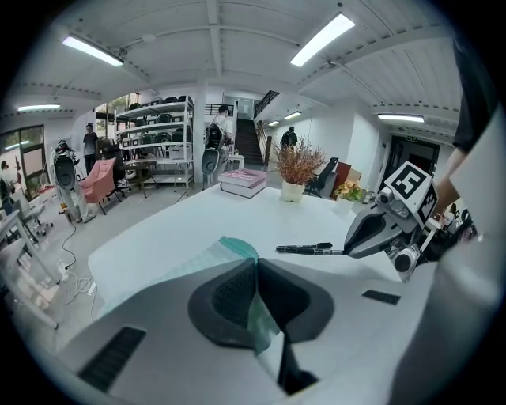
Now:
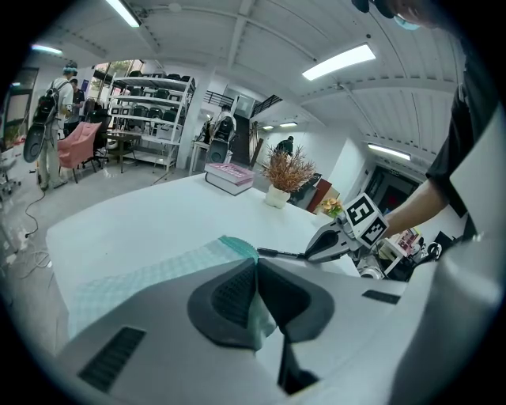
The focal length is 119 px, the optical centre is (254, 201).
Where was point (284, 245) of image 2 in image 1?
[303, 238]
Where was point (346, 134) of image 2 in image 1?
[353, 110]
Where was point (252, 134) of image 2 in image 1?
[259, 133]
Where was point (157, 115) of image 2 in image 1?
[166, 138]
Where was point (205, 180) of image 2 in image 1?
[220, 189]
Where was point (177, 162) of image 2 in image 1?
[195, 177]
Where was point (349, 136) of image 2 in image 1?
[356, 112]
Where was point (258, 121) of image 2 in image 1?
[262, 120]
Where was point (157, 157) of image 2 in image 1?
[175, 176]
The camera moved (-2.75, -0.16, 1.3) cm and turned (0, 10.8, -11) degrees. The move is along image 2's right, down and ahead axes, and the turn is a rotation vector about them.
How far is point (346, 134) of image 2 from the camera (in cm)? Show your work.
Same point in image 1: (353, 110)
Lens distortion: too large to triangulate
Depth: about 246.7 cm
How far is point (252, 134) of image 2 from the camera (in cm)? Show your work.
Same point in image 1: (259, 133)
Lens distortion: too large to triangulate
Depth: about 558.8 cm
